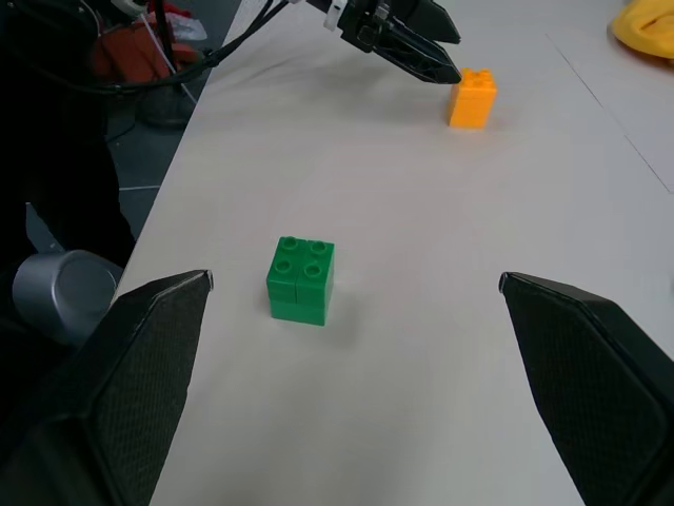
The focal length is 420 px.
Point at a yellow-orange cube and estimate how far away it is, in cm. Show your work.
Location: (471, 97)
Edges: (465, 127), (479, 71)
Size in pixels = sqrt((479 - 465)^2 + (127 - 71)^2) = 58 px
Physical size: about 4.4 cm
Distance from the camera = focal length * physical size / size in pixels = 420 * 4.4 / 58 = 31.9 cm
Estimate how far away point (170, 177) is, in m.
0.310
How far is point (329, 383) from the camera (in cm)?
20.3
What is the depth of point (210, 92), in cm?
39.0
